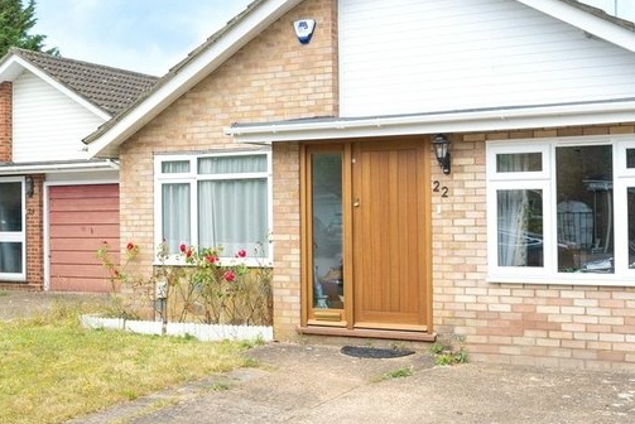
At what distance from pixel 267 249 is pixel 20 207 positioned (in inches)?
343

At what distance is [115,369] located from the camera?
362 inches

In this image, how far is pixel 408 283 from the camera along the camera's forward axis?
35.0 feet

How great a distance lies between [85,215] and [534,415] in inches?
484

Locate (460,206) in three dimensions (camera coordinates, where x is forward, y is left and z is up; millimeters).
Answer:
(10299, -1548, 62)

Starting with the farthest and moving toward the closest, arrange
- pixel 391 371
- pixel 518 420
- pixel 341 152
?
pixel 341 152, pixel 391 371, pixel 518 420

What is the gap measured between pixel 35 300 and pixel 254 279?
627 centimetres

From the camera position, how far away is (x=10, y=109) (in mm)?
18862

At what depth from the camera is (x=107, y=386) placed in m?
8.29

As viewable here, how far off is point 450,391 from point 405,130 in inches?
122

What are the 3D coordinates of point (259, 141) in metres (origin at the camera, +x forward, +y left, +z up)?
(11.32, 0.72, 0.85)

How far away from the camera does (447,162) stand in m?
10.3

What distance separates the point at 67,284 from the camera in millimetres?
18170

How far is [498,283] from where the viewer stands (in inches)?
397

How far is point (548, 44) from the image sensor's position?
10.4 metres

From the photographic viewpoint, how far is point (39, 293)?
17918mm

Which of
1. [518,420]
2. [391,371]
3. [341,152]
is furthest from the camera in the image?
[341,152]

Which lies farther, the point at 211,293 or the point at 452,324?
the point at 211,293

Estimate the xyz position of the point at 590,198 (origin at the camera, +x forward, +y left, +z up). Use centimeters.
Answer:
(970, -277, 13)

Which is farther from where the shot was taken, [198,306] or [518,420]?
[198,306]

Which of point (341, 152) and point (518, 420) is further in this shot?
point (341, 152)

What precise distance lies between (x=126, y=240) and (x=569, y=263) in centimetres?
618

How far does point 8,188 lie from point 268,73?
30.0 ft
